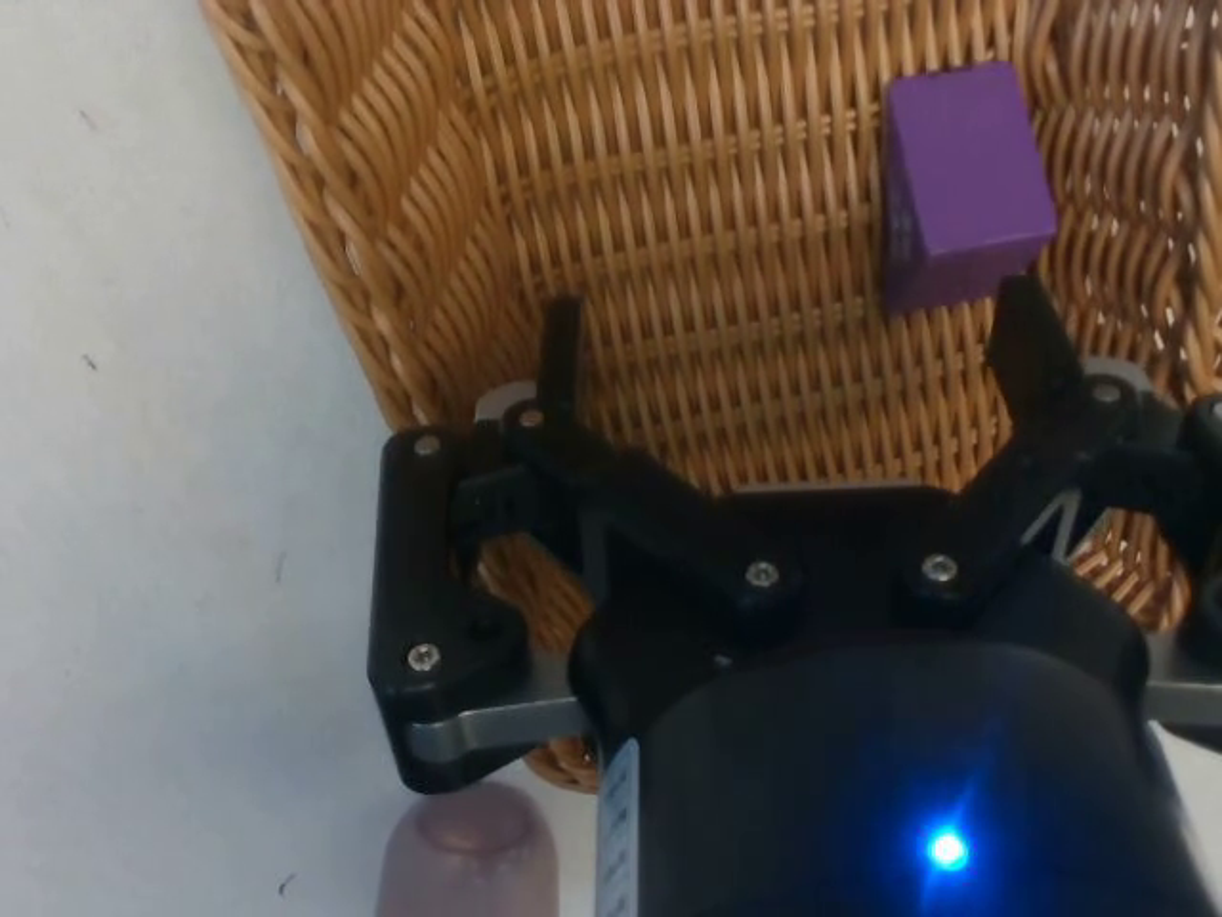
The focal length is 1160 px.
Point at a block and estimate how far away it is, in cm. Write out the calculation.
Pixel: (965, 182)
Edge pixels: (936, 73), (976, 298)
Size in pixels = √((976 - 936)² + (298 - 73)²) = 229 px
True size ≈ 5.7 cm
Distance = focal length · true size / size in pixels = 1160 · 5.7 / 229 = 28.9 cm
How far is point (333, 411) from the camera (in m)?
0.327
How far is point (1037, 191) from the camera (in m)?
0.270
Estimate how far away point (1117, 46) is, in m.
0.249
